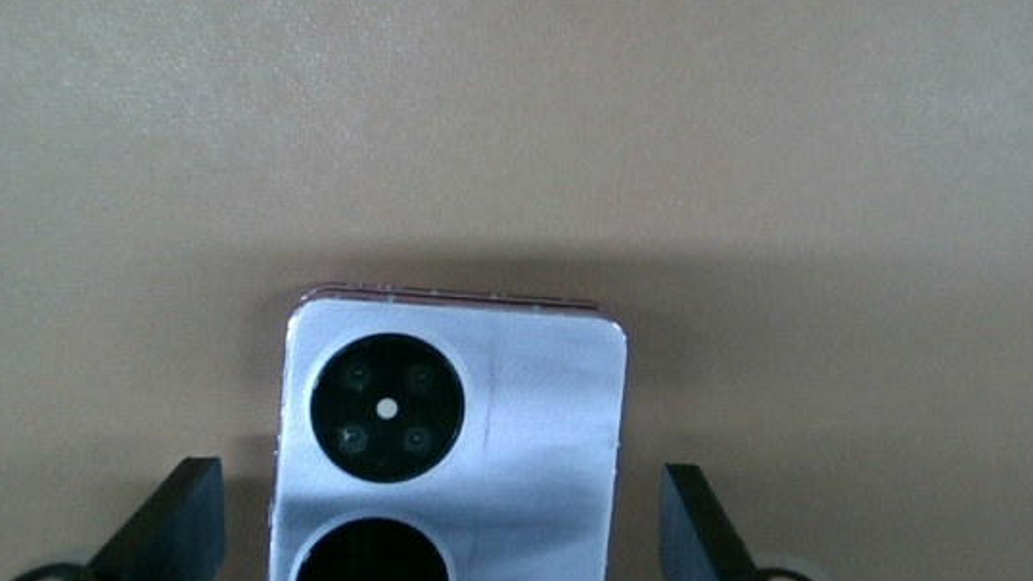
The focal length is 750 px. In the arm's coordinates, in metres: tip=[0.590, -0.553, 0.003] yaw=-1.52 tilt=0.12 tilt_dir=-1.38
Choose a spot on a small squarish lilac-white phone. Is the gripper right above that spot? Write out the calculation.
Small squarish lilac-white phone: at (453, 420)
Spot straight below the gripper: (444, 479)
Error right in the picture ≈ 0.001 m
Error up in the picture ≈ 0.020 m
Picture right, in the arm's axes = (cos(yaw), sin(yaw)) = (cos(-1.52), sin(-1.52)) = (0.051, -0.999)
Picture up, in the arm's axes = (-sin(yaw), cos(yaw)) = (0.999, 0.051)
Move = error right × picture right + error up × picture up = 0.001 × (0.051, -0.999) + 0.020 × (0.999, 0.051) = (0.020, 0.000) m
New position = tip + move = (0.590, -0.553) + (0.020, 0.000) = (0.610, -0.553) m
Length of the move = √(0.020² + 0.000²) = 0.02000 m
Lined up (within 0.02 m)? 0.02000 ≥ 0.02, so no
